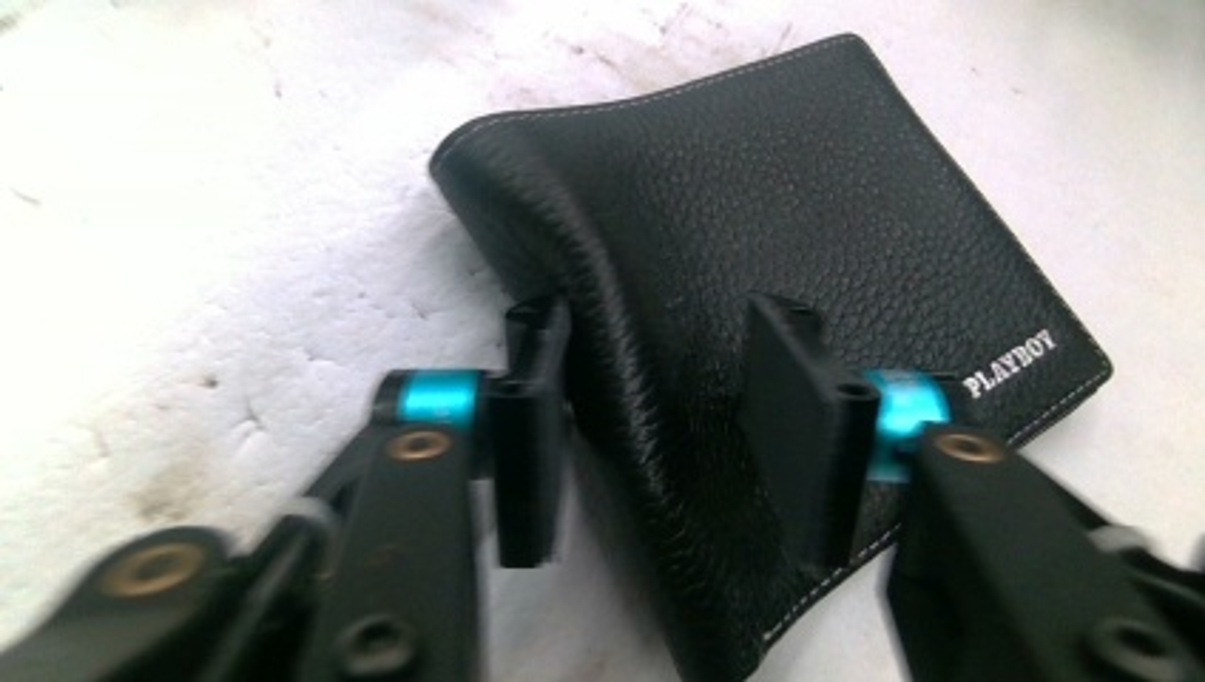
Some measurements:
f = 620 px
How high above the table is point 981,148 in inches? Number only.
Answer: 0.0
